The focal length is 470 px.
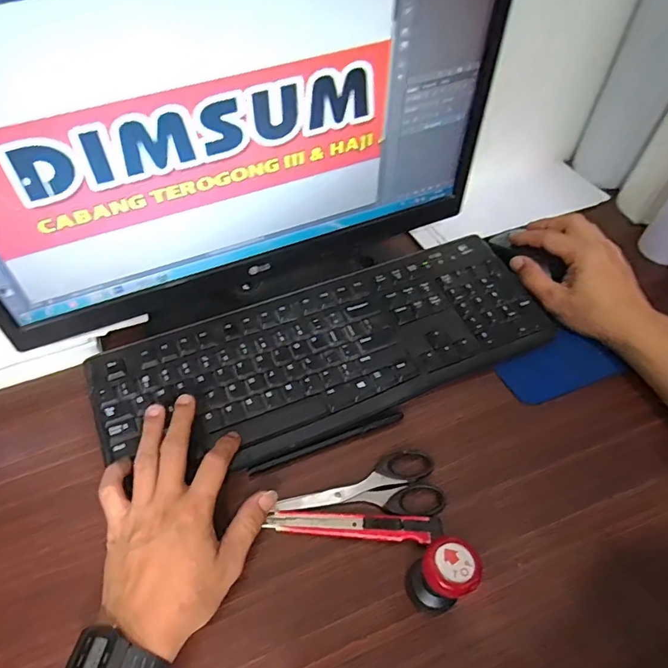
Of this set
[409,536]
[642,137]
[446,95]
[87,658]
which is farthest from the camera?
[642,137]

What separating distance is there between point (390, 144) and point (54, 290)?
0.301 metres

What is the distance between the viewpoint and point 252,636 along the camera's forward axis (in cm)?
31.9

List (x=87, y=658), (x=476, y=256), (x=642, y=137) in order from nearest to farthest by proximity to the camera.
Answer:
(x=87, y=658) → (x=476, y=256) → (x=642, y=137)

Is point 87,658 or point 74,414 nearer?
point 87,658

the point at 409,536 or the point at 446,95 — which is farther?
the point at 446,95

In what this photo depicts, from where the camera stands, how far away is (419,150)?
0.440 m

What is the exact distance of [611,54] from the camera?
61.0 cm

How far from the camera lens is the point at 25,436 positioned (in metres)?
0.444

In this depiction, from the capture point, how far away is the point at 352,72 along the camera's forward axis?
14.18 inches

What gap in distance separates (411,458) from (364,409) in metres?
0.060

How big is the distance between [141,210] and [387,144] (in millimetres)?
210

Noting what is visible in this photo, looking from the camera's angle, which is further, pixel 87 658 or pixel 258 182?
pixel 258 182

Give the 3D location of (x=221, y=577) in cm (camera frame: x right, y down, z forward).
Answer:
(-8.1, 17.5, 32.1)

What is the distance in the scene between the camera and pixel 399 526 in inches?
14.32

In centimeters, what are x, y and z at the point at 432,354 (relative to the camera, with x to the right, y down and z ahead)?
(9.2, 2.1, 46.4)

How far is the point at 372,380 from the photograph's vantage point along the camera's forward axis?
442mm

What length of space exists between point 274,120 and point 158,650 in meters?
0.371

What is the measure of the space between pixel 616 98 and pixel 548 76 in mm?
99

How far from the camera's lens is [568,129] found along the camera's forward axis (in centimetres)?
69.3

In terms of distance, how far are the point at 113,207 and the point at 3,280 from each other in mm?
100

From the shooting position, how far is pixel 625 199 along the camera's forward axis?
25.55 inches

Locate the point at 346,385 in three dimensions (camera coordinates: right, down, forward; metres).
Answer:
(0.010, 0.049, 0.437)
